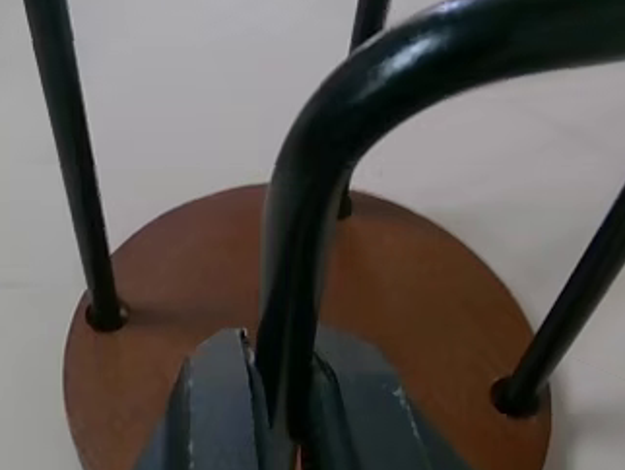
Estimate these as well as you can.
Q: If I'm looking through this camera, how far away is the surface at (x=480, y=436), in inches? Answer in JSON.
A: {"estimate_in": 6.3}
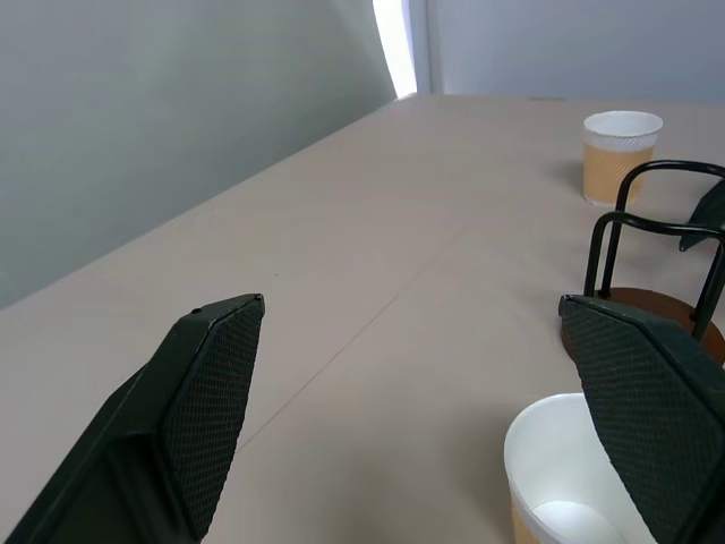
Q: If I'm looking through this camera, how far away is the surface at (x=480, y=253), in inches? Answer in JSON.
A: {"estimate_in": 16.4}
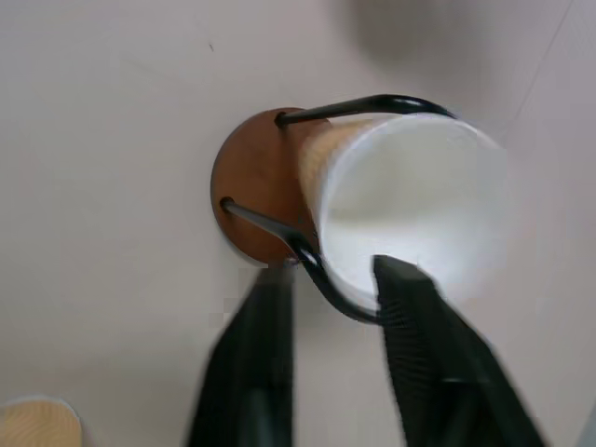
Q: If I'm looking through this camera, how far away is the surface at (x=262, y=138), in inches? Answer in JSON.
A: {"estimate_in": 9.6}
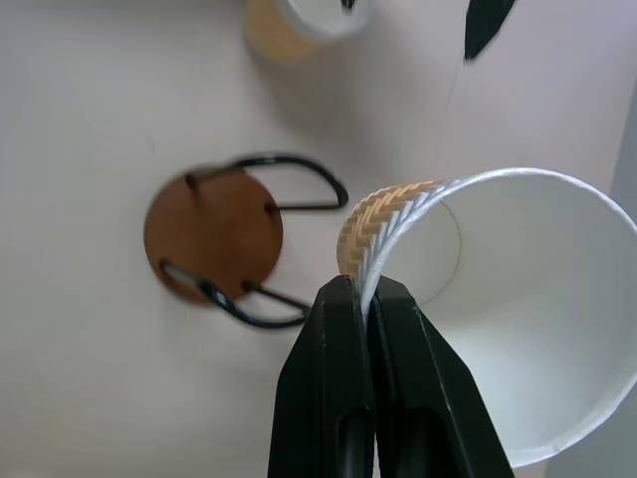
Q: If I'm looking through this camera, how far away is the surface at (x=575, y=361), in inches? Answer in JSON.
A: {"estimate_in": 3.9}
